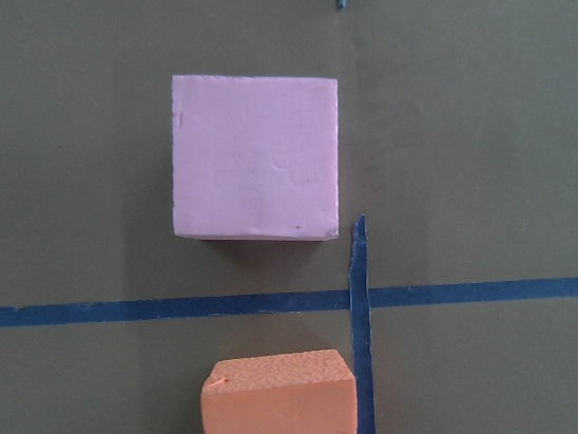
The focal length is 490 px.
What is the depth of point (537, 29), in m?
0.272
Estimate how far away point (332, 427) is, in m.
0.195
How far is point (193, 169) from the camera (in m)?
0.198
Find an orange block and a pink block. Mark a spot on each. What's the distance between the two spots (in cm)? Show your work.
Orange block: pixel (281, 423), depth ≈ 19.4 cm
Pink block: pixel (254, 154), depth ≈ 20.0 cm
Difference across the image ≈ 10.8 cm
Depth difference = 20.0 - 19.4 = 0.6 cm
Distance = √(difference across the image² + depth difference²) = √(10.8² + 0.6²) = 10.8 cm
